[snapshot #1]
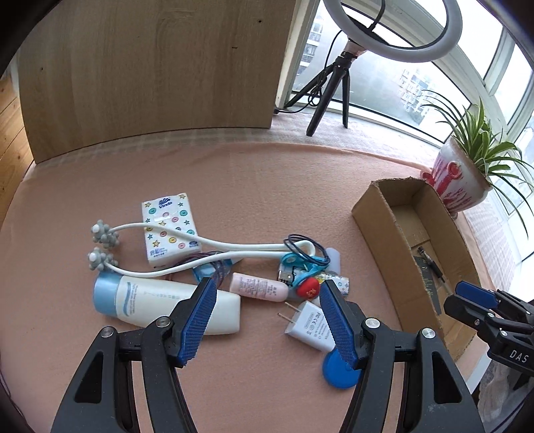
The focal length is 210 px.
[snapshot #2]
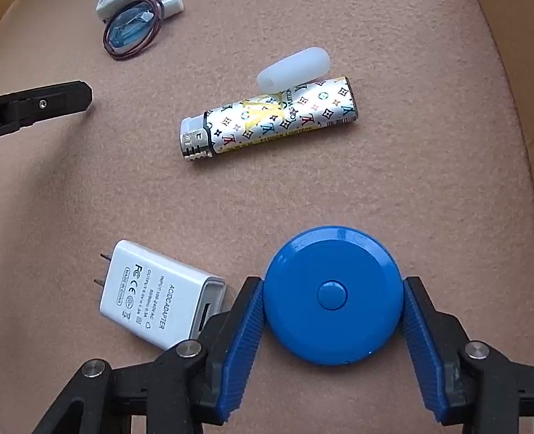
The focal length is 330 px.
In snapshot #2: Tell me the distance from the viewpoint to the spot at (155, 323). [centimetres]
About 13.6 centimeters

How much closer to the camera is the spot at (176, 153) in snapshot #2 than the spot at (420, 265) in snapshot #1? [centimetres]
7.0 centimeters

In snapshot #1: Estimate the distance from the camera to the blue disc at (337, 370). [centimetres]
About 15.6 centimeters

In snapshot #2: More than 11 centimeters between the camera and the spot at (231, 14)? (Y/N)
Y

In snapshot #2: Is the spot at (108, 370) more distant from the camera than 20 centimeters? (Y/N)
N

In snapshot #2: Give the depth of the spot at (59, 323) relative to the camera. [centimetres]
About 18.4 centimeters

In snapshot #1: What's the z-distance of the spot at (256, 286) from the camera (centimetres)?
About 18.2 centimeters

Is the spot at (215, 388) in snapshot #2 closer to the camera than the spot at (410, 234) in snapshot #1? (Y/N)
Y

